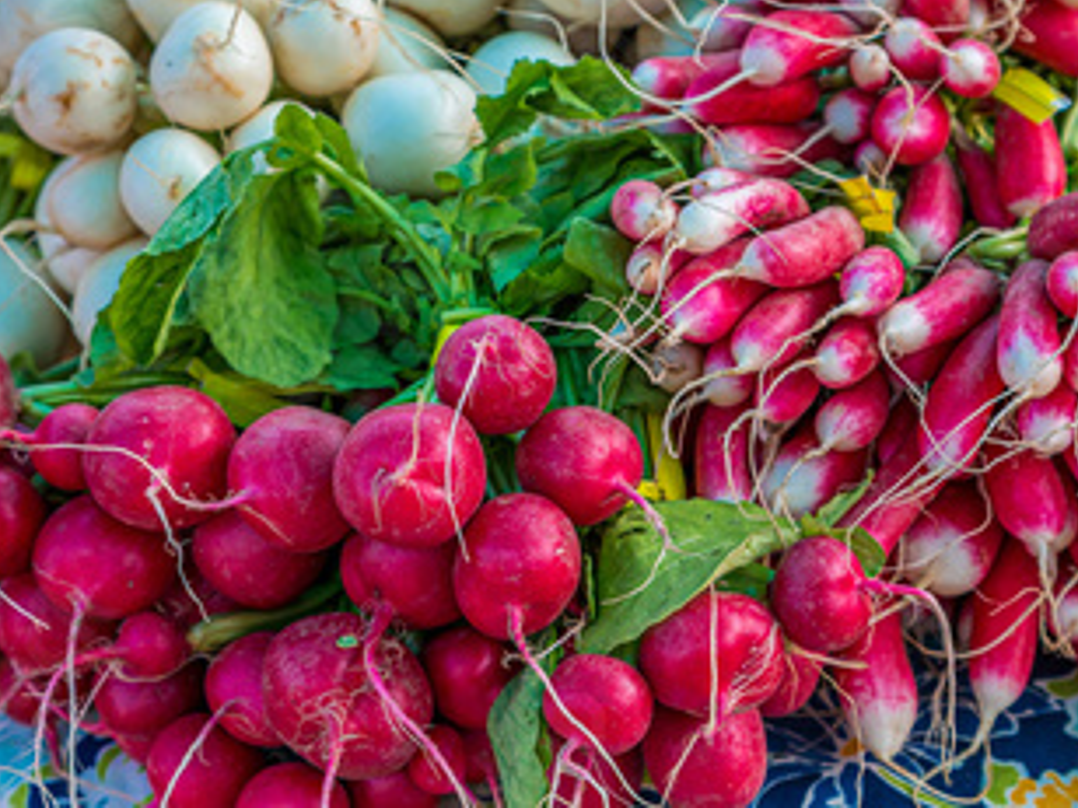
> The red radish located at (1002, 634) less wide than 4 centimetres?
Yes
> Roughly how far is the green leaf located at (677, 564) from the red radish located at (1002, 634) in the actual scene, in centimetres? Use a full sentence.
A string stretched from the green leaf located at (677, 564) to the red radish located at (1002, 634) would measure 9.8 centimetres.
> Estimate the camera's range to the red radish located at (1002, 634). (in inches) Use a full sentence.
Looking through the camera, the red radish located at (1002, 634) is about 14.1 inches away.
